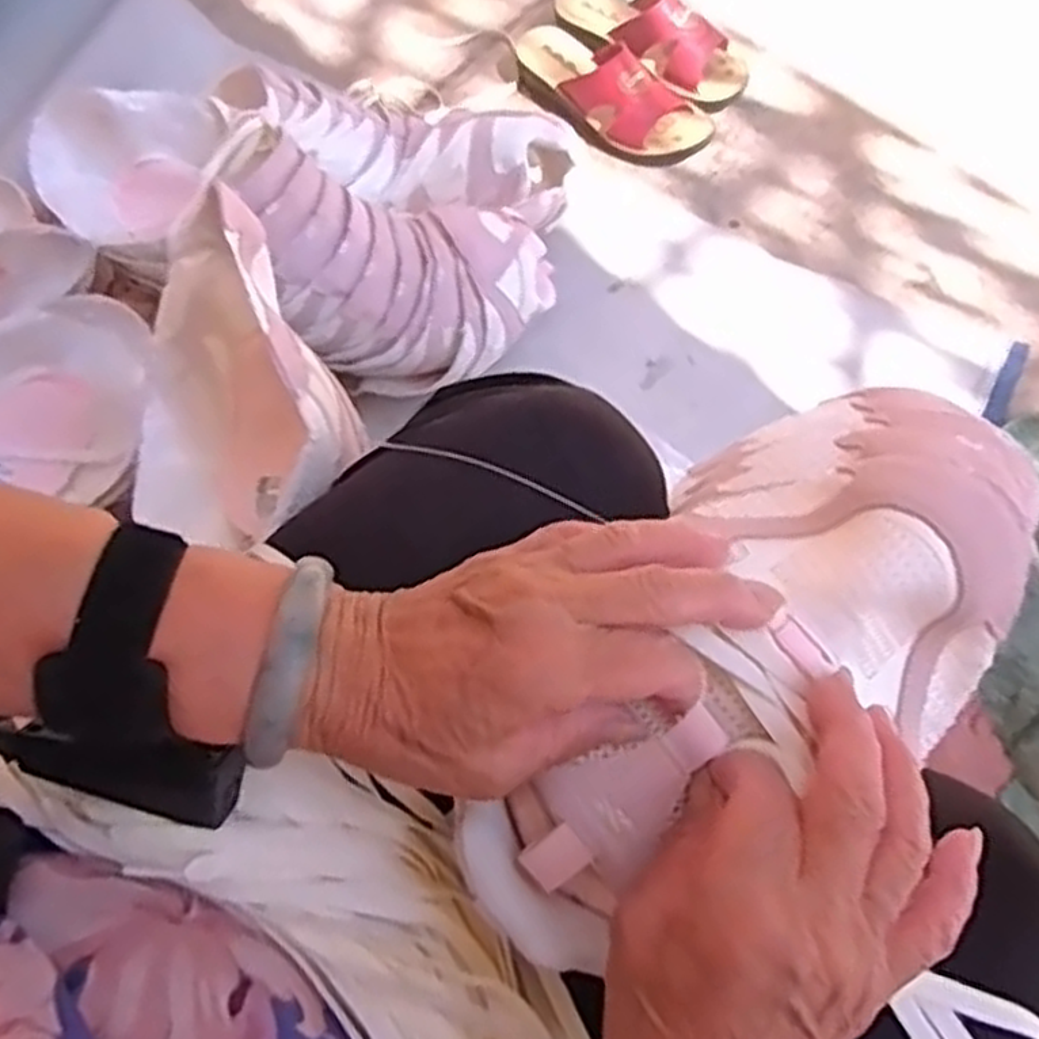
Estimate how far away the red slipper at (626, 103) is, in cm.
99.8
